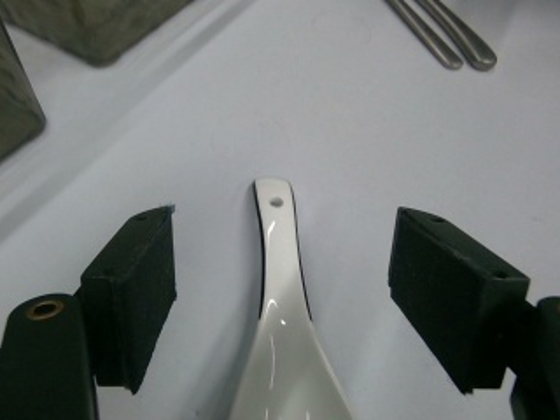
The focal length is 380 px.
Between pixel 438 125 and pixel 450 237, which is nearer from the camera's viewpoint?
pixel 450 237

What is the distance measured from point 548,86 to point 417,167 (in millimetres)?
126

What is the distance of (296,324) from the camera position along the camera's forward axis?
0.140 meters

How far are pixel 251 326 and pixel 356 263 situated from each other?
5.3 cm

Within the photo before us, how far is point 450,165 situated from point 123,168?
164 mm

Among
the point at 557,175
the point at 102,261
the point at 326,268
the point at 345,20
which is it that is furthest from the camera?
the point at 345,20

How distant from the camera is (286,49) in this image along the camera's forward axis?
0.234 metres

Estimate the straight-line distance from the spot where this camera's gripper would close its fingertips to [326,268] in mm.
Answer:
53

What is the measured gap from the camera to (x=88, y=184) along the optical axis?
16.4 cm

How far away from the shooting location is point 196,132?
0.620 feet

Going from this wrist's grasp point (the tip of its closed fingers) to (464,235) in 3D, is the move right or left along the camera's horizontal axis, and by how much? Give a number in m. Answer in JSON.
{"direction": "right", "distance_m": 0.040}

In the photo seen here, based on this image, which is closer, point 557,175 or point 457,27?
point 557,175

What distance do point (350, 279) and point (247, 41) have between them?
160 mm

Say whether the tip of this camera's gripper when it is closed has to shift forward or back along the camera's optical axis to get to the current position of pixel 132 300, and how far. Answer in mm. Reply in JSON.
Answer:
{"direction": "back", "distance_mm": 46}

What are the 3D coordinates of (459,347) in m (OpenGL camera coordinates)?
(0.034, -0.027, -0.076)

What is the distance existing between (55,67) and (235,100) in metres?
0.101

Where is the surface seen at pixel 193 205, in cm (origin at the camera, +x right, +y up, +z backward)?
(-3.9, 0.2, -16.6)

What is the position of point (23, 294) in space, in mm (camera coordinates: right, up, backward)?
(-96, -32, -135)

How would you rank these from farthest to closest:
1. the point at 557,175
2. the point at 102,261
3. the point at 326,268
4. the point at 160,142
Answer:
the point at 557,175
the point at 160,142
the point at 326,268
the point at 102,261

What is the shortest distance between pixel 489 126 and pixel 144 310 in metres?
0.219

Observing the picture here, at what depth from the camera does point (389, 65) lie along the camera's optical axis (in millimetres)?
241

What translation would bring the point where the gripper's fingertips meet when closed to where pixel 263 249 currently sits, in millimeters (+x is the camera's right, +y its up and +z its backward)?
(-8, -9, -42)

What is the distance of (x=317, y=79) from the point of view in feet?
0.735

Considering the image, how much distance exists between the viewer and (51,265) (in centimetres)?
14.2

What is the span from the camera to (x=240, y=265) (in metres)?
0.155

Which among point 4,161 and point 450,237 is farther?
point 4,161

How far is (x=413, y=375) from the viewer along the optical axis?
14.4cm
